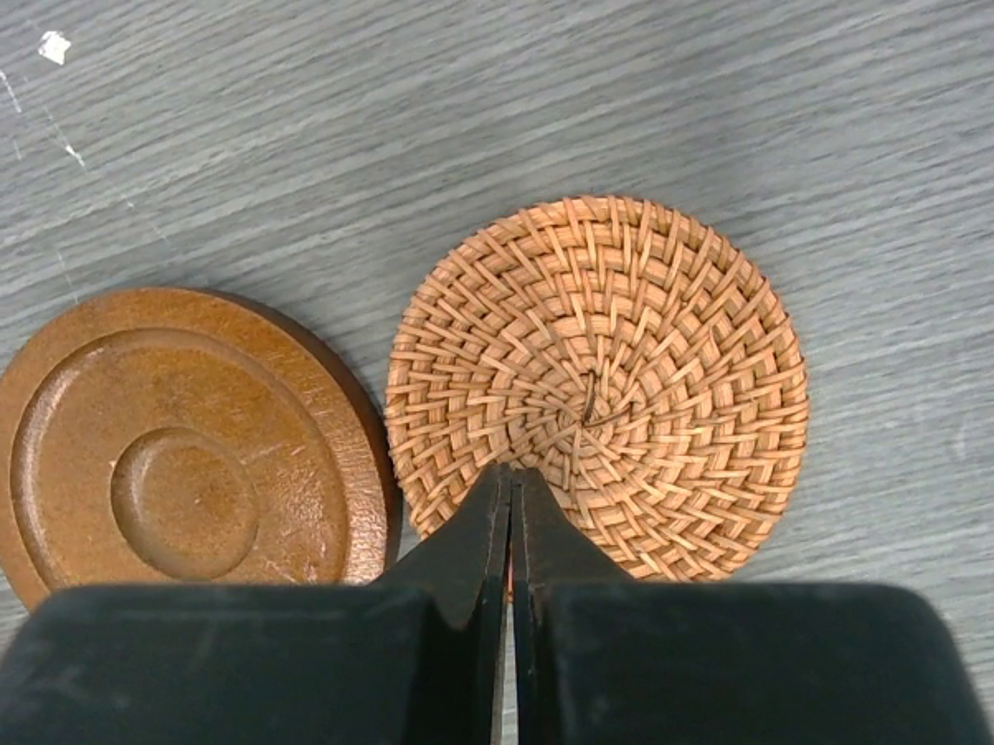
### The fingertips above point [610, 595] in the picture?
Yes.

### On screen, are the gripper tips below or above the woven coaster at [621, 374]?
In the camera image, the gripper tips are below the woven coaster at [621, 374].

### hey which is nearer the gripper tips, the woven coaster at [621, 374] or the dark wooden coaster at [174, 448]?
From the fingertips, the nearer of the woven coaster at [621, 374] and the dark wooden coaster at [174, 448] is the woven coaster.

